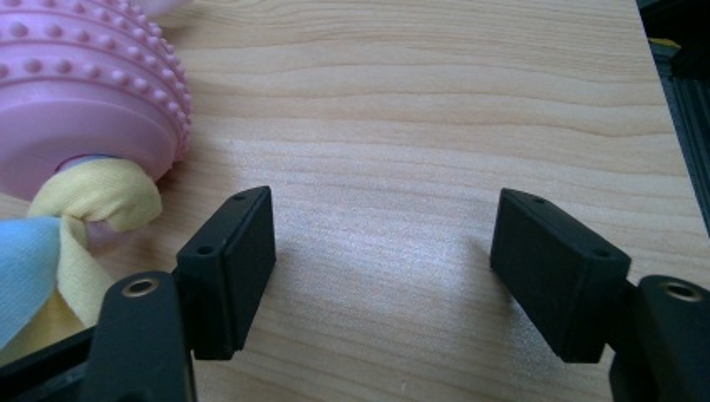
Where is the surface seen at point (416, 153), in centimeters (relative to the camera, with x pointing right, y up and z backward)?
(2.1, 1.6, -12.2)

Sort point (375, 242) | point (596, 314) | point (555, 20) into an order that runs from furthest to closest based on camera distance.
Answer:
point (555, 20)
point (375, 242)
point (596, 314)

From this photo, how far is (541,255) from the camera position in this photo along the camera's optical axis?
0.074 m

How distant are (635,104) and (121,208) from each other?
6.61 inches

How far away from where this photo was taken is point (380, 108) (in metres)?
0.131

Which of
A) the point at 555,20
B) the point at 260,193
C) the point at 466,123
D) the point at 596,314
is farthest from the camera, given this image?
the point at 555,20

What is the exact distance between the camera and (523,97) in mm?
134

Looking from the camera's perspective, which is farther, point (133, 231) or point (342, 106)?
point (342, 106)

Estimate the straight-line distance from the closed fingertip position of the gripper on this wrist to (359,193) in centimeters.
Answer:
1.2

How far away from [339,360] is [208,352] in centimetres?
3.8

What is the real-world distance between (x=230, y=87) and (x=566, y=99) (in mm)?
125

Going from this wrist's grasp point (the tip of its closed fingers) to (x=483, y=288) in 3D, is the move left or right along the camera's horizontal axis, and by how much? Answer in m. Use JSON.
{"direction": "right", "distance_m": 0.027}

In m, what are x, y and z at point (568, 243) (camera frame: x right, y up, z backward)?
(0.040, -0.008, -0.067)

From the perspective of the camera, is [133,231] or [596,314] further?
[133,231]

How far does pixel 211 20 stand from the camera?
15.6cm

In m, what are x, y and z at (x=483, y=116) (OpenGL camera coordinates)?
(0.046, 0.030, -0.130)

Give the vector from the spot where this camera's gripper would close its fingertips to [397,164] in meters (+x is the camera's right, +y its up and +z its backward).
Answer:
(0.005, 0.018, -0.007)

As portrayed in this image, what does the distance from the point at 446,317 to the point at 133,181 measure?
85 mm

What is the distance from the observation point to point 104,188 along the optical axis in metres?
0.079

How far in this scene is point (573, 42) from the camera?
0.150m

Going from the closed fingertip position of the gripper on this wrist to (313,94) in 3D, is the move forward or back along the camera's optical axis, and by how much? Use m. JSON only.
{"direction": "forward", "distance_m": 0.022}

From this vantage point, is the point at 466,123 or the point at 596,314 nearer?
the point at 596,314

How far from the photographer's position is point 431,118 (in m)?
0.129

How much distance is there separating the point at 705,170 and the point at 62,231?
986 millimetres

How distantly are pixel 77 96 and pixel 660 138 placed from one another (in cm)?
17.1

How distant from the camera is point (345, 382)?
0.294ft

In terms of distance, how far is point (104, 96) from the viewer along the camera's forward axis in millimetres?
78
